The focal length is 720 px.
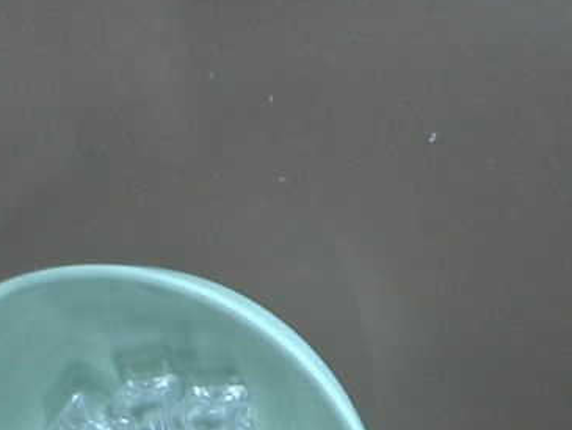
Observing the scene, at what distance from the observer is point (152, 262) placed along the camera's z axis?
228 mm

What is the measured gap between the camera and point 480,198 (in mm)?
207

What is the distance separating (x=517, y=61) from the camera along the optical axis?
0.659 feet

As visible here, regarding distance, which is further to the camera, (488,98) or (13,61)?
(13,61)

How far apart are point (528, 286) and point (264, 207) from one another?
0.080 meters

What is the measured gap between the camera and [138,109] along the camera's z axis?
0.222 m

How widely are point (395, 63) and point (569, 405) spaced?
110 millimetres

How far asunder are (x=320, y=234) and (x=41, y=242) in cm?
9.1

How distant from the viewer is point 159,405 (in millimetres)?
221

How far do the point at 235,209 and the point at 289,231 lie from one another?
0.018 metres

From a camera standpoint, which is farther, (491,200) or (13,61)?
(13,61)

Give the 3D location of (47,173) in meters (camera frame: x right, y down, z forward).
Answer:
(-0.076, -0.013, 0.231)

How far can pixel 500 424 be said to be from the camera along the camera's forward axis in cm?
21.5

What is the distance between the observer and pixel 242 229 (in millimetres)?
221

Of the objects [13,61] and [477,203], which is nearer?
[477,203]

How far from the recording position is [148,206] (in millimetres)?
226

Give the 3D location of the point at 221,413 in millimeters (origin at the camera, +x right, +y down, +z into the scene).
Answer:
(-19, 59, 219)

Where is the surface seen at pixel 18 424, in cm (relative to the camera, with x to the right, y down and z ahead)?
(-8.1, 6.3, 22.3)

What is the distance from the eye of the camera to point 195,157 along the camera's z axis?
0.726 feet

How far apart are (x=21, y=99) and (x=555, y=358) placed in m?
0.180

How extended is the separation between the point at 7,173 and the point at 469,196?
0.476 feet
